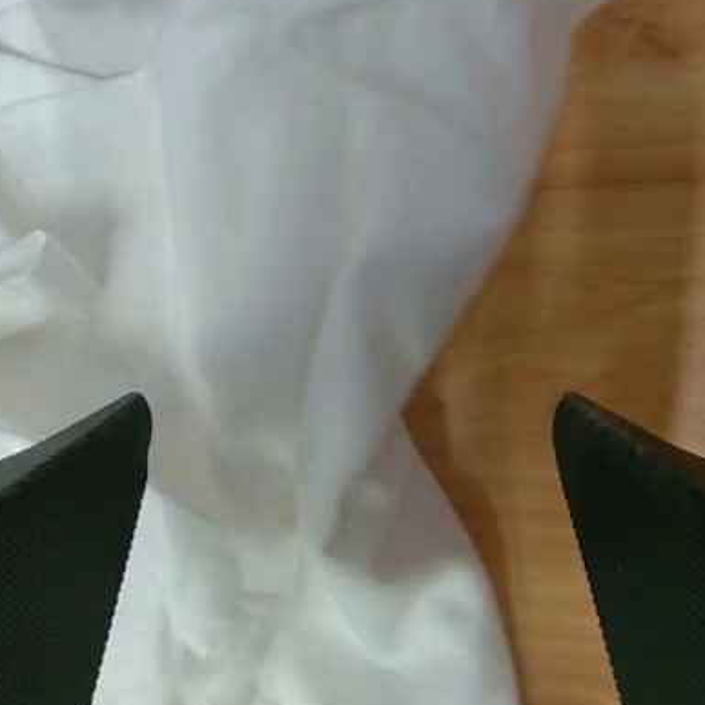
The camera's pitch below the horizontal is 71°.
